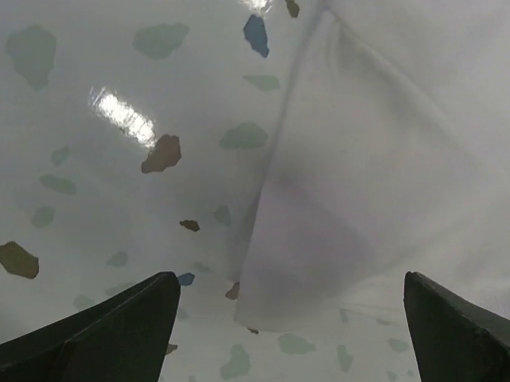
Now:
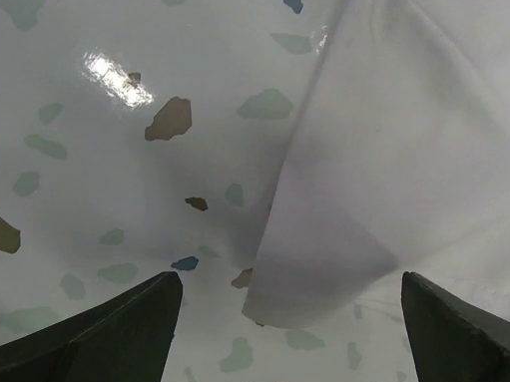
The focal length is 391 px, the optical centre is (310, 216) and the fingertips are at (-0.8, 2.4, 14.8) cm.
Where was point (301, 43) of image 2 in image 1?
[270, 81]
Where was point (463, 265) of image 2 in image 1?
[439, 264]
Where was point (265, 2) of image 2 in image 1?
[238, 50]
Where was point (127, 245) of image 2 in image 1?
[130, 266]
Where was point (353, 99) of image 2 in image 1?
[320, 125]
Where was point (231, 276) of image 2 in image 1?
[224, 289]
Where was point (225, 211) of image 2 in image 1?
[215, 231]
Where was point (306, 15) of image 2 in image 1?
[273, 58]
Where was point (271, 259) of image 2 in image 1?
[258, 270]
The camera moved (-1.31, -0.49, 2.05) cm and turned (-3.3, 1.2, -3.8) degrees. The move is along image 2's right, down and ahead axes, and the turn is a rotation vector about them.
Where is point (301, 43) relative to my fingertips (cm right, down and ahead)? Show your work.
In image 1: (270, 81)
Lens distortion: small
Corrected for the turn = (270, 81) rotated by (3.3, -1.2, 3.8) degrees = (271, 52)
Disparity in x = 271 - 301 = -30 px
Pixels from centre = 271 - 310 = -39 px
Depth = (focal length × move right - pixels from centre × move ahead) / disparity = (391 × (-1.31) - (-39) × 2.05) / (-30) = (-512.21 - (-79.95)) / (-30) = -432.26 / (-30) = 14.4 cm
Right of the camera = (x - centre x) × depth / focal length = (301 - 310) × 14.4 / 391 = -0.3 cm
Down from the camera = (y - centre y) × depth / focal length = (43 - 216) × 14.4 / 391 = -6.4 cm
Offset = (right, down, depth) - fingertips = (-0.3, -6.4, 14.4) - (-0.8, 2.4, 14.8) = (0.5, -8.8, -0.4) cm
Between the fingers? no
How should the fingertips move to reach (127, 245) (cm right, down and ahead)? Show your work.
In image 1: (130, 266)
Lens distortion: small
Corrected for the turn = (130, 266) rotated by (3.3, -1.2, 3.8) degrees = (119, 231)
Disparity in y = 231 - 245 = -14 px
Pixels from centre = 231 - 216 = 15 px
Depth = (focal length × move down - pixels from centre × move ahead) / disparity = (391 × (-0.49) - 15 × 2.05) / (-14) = (-191.59 - 30.75) / (-14) = -222.34 / (-14) = 15.9 cm
Right of the camera = (x - centre x) × depth / focal length = (127 - 310) × 15.9 / 391 = -7.4 cm
Down from the camera = (y - centre y) × depth / focal length = (245 - 216) × 15.9 / 391 = 1.2 cm
Offset = (right, down, depth) - fingertips = (-7.4, 1.2, 15.9) - (-0.8, 2.4, 14.8) = (-6.6, -1.2, 1.1) cm
Between the fingers? no
